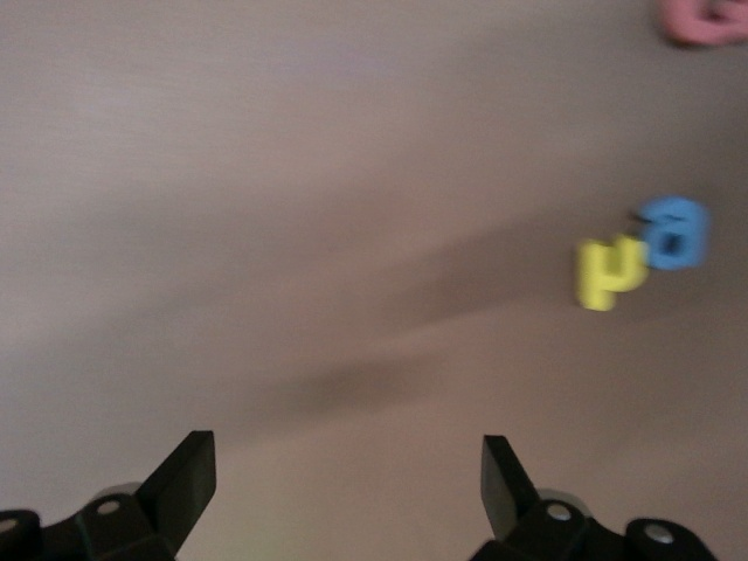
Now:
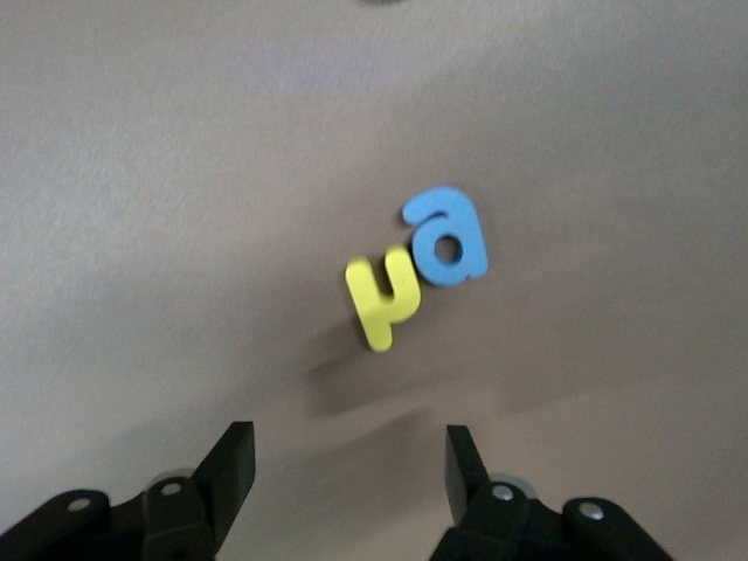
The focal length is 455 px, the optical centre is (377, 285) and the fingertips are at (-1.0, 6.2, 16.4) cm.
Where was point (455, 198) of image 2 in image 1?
[694, 208]
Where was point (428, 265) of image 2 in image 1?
[653, 253]
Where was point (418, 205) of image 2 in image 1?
[660, 207]
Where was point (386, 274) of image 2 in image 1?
[619, 254]
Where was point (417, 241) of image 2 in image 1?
[653, 235]
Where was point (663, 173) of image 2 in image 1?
out of view
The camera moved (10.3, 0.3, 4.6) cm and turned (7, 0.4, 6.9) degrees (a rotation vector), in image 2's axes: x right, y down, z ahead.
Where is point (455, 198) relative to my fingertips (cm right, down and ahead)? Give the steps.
Match in image 1: (694, 208)
Lens distortion: small
With the camera's turn undone = (694, 208) rotated by (-7, -0.4, -6.9) degrees = (676, 228)
Shift in x = 676 - 455 = 221 px
Pixels from centre = 676 - 377 = 299 px
Depth = (focal length × move right - pixels from centre × move ahead) / shift = (455 × 10.3 - 299 × 4.6) / 221 = (4686.5 - 1375.4) / 221 = 3311.1 / 221 = 15.0 cm
Right of the camera = (x - centre x) × depth / focal length = (455 - 377) × 15.0 / 455 = 2.6 cm
Down from the camera = (y - centre y) × depth / focal length = (198 - 285) × 15.0 / 455 = -2.9 cm
Offset = (right, down, depth) - fingertips = (2.6, -2.9, 15.0) - (-1.0, 6.2, 16.4) = (3.6, -9.1, -1.4) cm
Between the fingers? no
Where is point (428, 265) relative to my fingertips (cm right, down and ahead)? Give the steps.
Match in image 1: (653, 253)
Lens distortion: small
With the camera's turn undone = (653, 253) rotated by (-7, -0.4, -6.9) degrees = (645, 276)
Shift in x = 645 - 428 = 217 px
Pixels from centre = 645 - 377 = 268 px
Depth = (focal length × move right - pixels from centre × move ahead) / shift = (455 × 10.3 - 268 × 4.6) / 217 = (4686.5 - 1232.8) / 217 = 3453.7 / 217 = 15.9 cm
Right of the camera = (x - centre x) × depth / focal length = (428 - 377) × 15.9 / 455 = 1.8 cm
Down from the camera = (y - centre y) × depth / focal length = (265 - 285) × 15.9 / 455 = -0.7 cm
Offset = (right, down, depth) - fingertips = (1.8, -0.7, 15.9) - (-1.0, 6.2, 16.4) = (2.8, -6.9, -0.5) cm
Between the fingers? no
